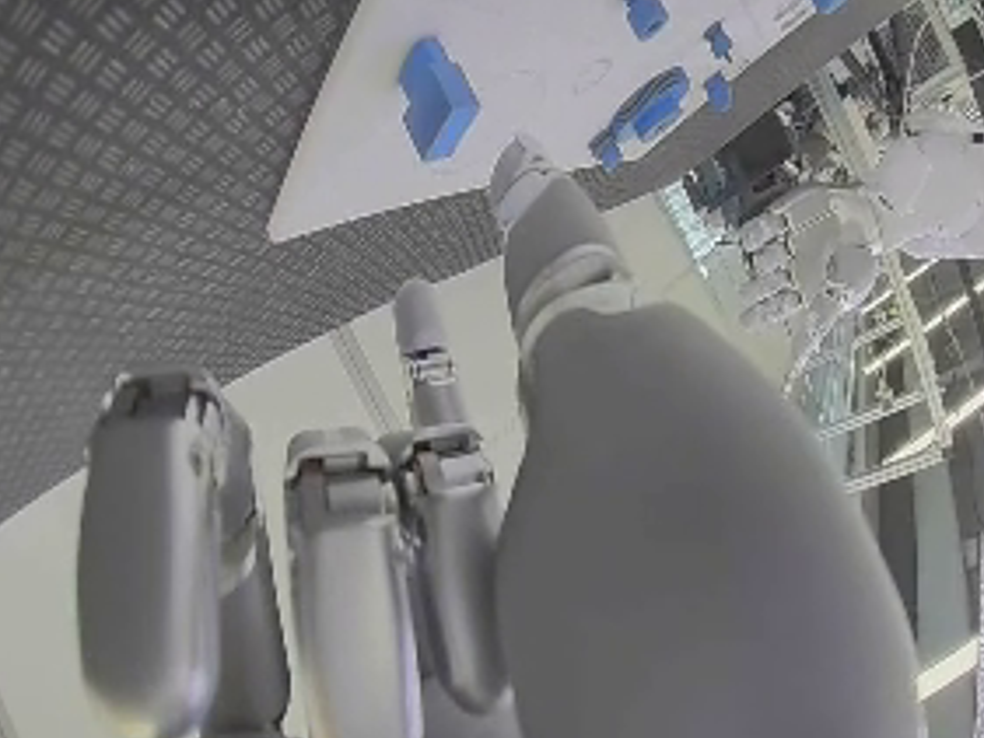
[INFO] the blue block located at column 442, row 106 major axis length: 28 millimetres
